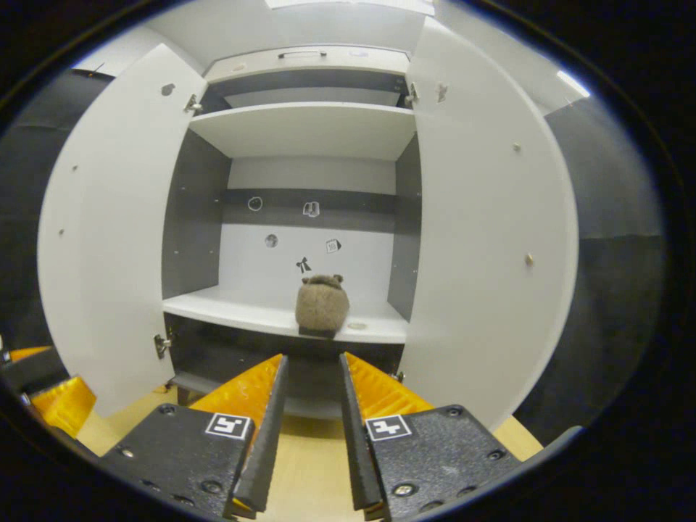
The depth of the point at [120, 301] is 230 mm.
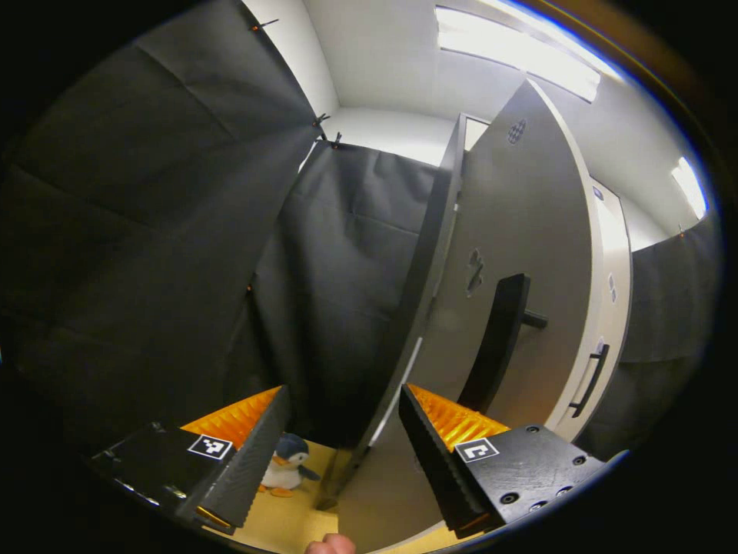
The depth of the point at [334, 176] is 972 mm.
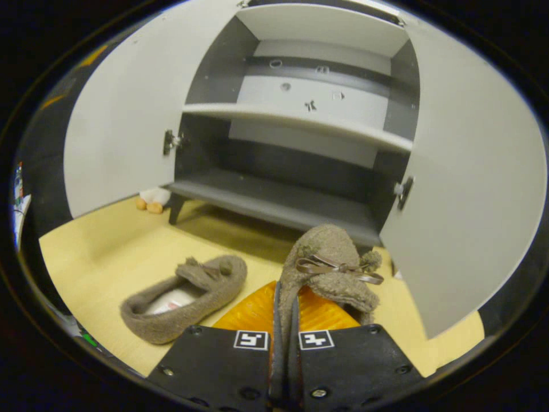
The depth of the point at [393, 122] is 355 mm.
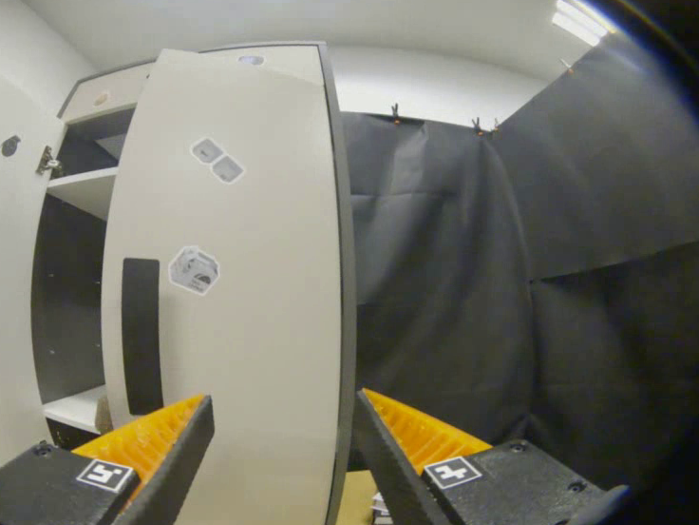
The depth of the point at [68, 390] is 340 mm.
